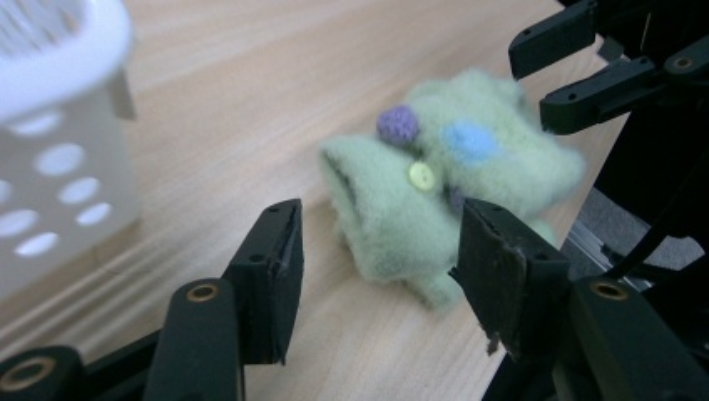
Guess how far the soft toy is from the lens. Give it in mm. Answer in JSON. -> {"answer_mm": 135}
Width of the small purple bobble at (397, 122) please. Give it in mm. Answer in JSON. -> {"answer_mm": 15}
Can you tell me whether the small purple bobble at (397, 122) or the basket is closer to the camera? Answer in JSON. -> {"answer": "basket"}
